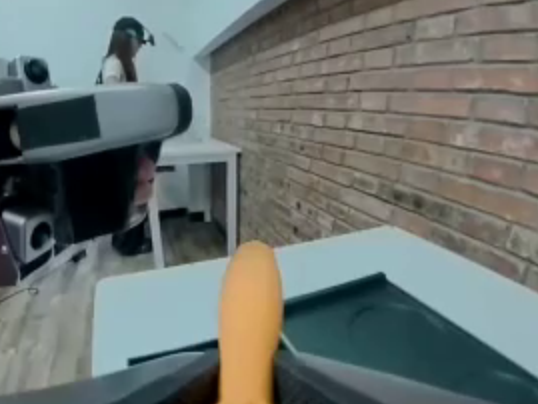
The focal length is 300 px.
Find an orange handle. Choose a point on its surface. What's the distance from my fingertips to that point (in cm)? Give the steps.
Where the fingertips would meet: at (227, 347), depth ≈ 10.7 cm
Orange handle: at (253, 283), depth ≈ 12.1 cm
Ahead = object depth - fingertip depth = 12.1 - 10.7 = 1.4 cm
Right of the fingertips ≈ 1.0 cm
Down from the fingertips ≈ -2.2 cm
Total distance = √(ahead² + right² + down²) = √(1.4² + 1.0² + (-2.2)²) = 2.8 cm
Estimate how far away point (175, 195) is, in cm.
269.0
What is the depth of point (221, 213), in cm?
232.4
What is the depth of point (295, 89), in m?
1.204
